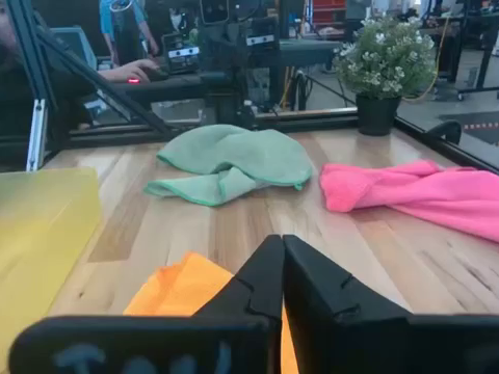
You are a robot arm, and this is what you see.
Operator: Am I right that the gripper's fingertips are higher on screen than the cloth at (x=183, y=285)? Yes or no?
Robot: yes
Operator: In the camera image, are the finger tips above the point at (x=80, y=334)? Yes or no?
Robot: yes
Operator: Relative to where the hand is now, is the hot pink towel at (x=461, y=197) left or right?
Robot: right
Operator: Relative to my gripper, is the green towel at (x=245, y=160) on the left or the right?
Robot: left
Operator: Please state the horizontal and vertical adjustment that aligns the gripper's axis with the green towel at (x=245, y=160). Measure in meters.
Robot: 0.018 meters left, then 0.089 meters down
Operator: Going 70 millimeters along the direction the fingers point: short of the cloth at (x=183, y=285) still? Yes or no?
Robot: yes
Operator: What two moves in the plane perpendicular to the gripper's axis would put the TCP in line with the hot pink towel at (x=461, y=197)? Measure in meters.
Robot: 0.249 meters right, then 0.099 meters down
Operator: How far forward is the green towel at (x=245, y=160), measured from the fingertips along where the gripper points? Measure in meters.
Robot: 0.418 meters
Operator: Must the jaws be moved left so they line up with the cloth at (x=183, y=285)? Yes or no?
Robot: yes
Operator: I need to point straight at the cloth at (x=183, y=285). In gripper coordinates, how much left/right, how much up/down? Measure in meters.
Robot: 0.071 meters left, then 0.133 meters down
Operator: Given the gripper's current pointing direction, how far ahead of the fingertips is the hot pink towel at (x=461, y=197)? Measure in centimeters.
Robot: 28.8 centimeters
